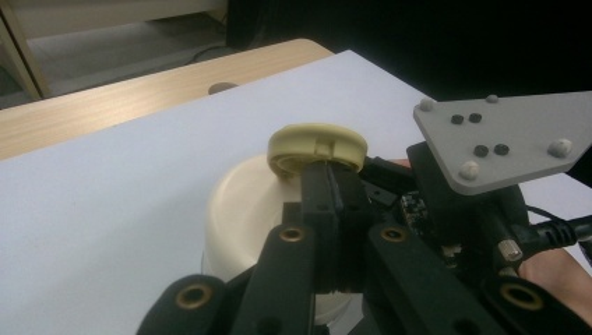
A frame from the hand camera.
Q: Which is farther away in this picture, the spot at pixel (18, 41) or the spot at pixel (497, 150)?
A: spot at pixel (18, 41)
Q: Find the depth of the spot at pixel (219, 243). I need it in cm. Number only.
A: 10.0
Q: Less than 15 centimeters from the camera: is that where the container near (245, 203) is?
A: Yes
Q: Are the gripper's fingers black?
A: Yes, they're black.
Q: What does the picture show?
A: A black robotic gripper is at a round yellowish piece above a cream-coloured container, on a white surface over a wooden table.
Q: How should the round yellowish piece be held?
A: Gently but firmly, by its rim.
